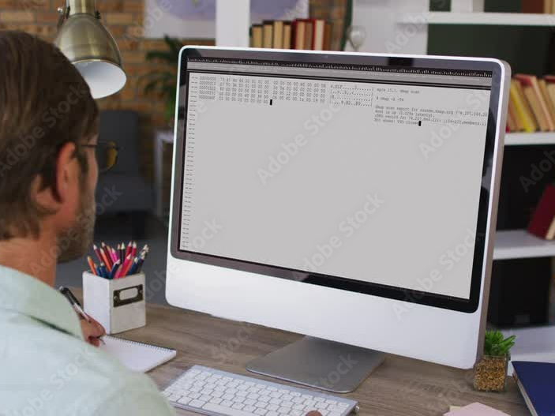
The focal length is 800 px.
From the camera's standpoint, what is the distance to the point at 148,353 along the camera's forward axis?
4.51 ft

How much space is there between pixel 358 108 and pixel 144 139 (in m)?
5.09

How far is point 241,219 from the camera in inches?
53.5

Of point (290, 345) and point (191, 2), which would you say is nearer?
point (290, 345)

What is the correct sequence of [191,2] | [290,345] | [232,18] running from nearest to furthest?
1. [290,345]
2. [232,18]
3. [191,2]

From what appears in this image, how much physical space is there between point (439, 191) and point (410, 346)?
0.81 ft

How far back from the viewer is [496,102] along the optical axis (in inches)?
45.7

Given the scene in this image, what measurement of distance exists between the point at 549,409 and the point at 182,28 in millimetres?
5324

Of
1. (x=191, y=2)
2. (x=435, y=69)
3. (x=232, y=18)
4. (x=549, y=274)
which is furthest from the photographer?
(x=191, y=2)

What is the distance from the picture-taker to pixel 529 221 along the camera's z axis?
3700 millimetres

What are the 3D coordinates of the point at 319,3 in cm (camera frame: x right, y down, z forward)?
(34, -166, 647)

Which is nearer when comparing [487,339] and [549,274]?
[487,339]

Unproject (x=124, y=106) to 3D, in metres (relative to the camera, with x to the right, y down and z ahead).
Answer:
(-1.18, -0.78, 6.09)

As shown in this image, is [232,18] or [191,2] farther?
[191,2]

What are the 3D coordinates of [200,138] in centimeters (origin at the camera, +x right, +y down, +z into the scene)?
(-13, -12, 139)

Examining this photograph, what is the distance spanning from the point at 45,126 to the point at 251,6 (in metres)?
5.20

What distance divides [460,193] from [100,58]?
28.8 inches

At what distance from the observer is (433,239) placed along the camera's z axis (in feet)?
4.01

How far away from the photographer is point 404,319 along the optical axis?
1250 mm

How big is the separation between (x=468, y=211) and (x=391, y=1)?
6.32 ft

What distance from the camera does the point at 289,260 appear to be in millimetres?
1330

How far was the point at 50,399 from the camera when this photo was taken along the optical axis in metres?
0.74

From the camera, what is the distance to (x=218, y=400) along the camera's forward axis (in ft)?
3.89
